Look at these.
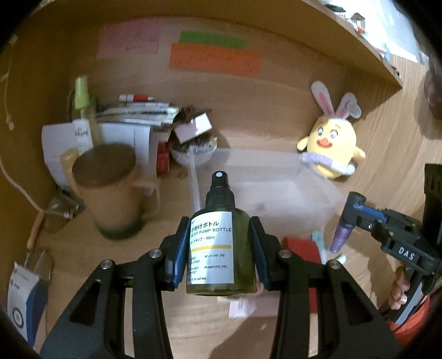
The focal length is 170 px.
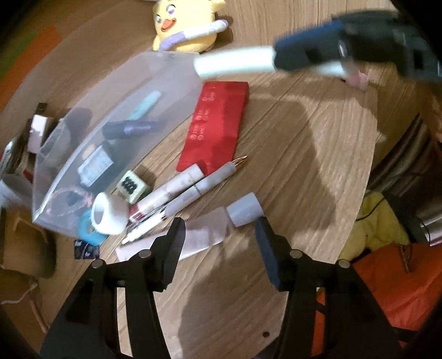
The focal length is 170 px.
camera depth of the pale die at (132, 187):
155 millimeters
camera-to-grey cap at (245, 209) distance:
120 millimeters
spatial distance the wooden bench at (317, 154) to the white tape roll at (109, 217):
205 millimeters
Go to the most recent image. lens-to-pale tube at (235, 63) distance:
88 millimeters
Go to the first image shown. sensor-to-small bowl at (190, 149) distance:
292 millimeters
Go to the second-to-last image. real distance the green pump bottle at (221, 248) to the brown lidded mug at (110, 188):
144 millimeters
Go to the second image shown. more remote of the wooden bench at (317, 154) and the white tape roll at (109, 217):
The wooden bench
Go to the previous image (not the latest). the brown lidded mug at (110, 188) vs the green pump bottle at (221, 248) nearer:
The green pump bottle
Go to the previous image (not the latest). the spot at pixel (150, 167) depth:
262 millimeters
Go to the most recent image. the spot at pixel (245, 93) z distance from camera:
181 millimeters
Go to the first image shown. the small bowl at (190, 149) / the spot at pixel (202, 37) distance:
257 millimeters
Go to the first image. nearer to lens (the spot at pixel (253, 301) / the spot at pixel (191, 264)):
The spot at pixel (191, 264)
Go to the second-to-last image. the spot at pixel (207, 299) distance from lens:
168 millimeters
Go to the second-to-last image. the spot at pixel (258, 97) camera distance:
391 millimeters
